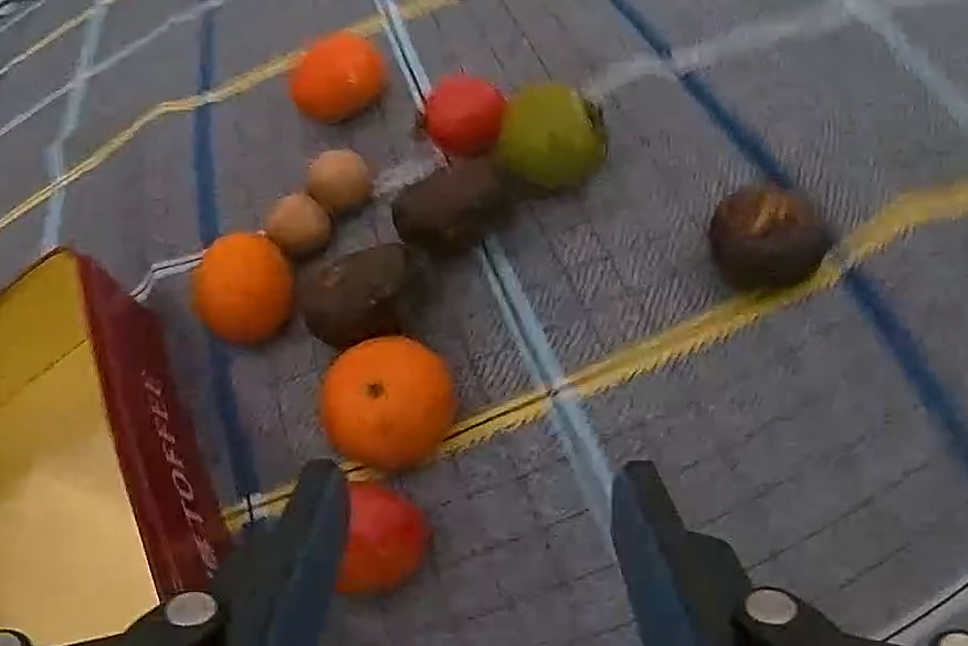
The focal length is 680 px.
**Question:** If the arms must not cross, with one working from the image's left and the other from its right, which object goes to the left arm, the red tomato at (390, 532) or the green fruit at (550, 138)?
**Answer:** The red tomato

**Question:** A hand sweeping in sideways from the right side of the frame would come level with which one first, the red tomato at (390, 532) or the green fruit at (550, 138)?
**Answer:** The green fruit

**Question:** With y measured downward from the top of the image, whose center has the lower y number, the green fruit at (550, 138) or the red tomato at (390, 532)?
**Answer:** The green fruit

